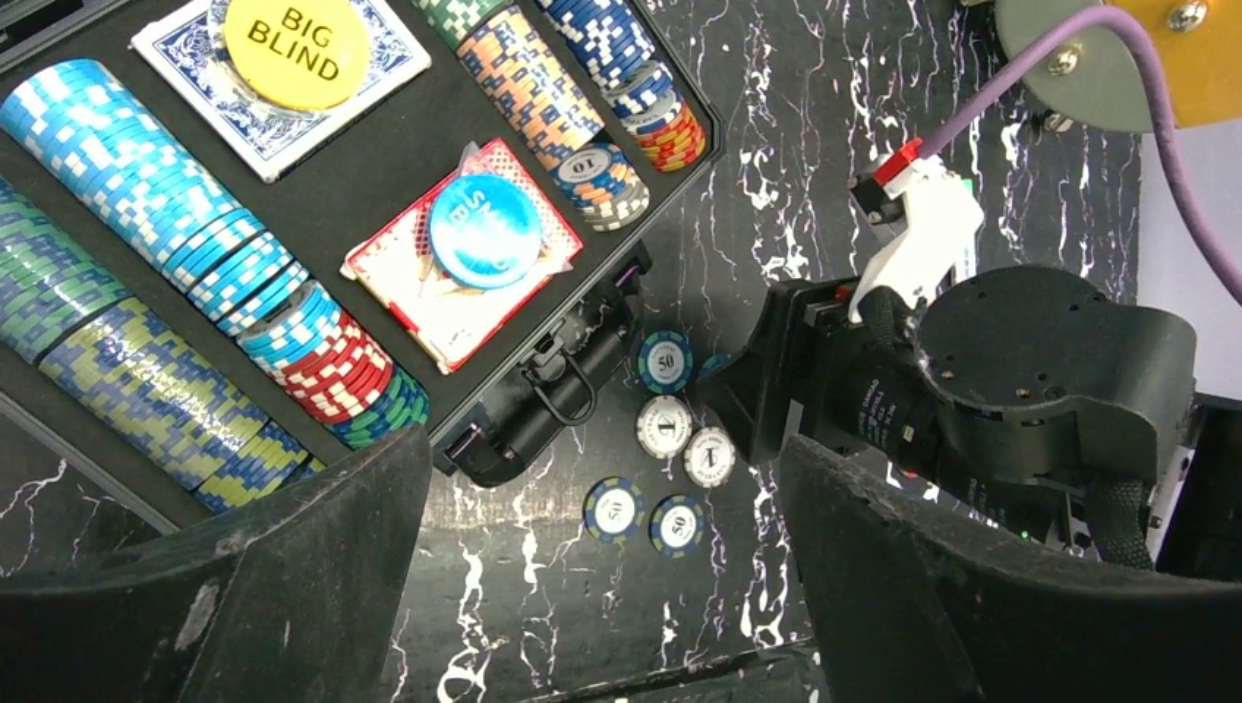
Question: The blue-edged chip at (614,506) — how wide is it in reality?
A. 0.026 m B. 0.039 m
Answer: B.

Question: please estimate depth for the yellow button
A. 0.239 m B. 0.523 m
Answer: A.

